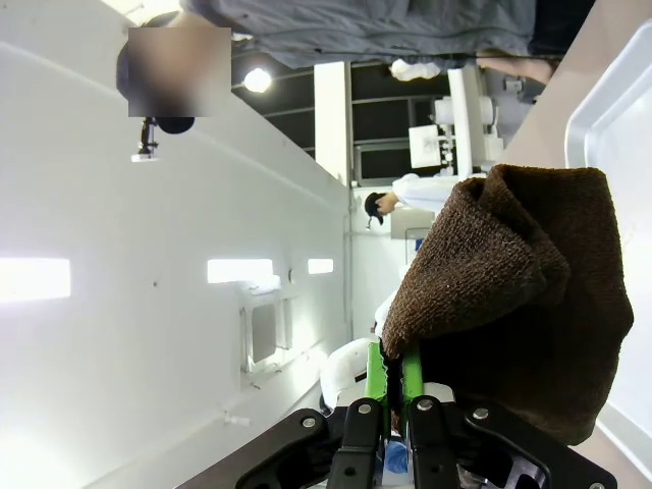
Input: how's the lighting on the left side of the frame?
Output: very bright, partly blown out
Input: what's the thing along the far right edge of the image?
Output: It's a white tray or shallow bin with a raised rim.
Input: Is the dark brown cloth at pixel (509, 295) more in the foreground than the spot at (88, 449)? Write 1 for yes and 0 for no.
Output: 1
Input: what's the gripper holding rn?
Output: a brown cloth
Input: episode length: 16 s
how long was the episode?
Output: The episode was 16 s long.
